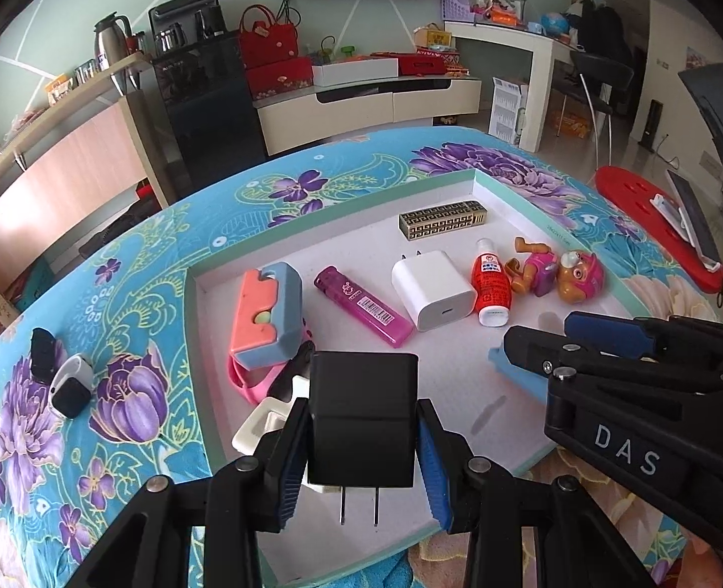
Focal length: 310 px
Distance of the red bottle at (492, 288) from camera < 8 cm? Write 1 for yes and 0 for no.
0
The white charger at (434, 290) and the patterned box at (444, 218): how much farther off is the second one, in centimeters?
7.0 cm.
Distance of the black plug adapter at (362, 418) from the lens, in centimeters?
9.9 cm.
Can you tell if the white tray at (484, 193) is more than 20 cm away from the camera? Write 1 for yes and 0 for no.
1
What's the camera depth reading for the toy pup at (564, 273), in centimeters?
18.9 cm.
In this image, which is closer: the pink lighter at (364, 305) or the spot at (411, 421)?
The spot at (411, 421).
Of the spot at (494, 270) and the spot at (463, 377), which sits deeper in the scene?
The spot at (494, 270).
